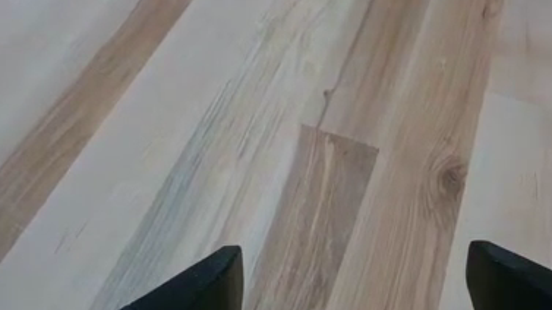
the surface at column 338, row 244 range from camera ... 0.20 metres
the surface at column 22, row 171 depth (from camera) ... 0.22 metres
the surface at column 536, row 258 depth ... 0.20 metres
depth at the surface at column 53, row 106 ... 0.24 metres
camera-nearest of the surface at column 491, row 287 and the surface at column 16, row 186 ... the surface at column 491, row 287
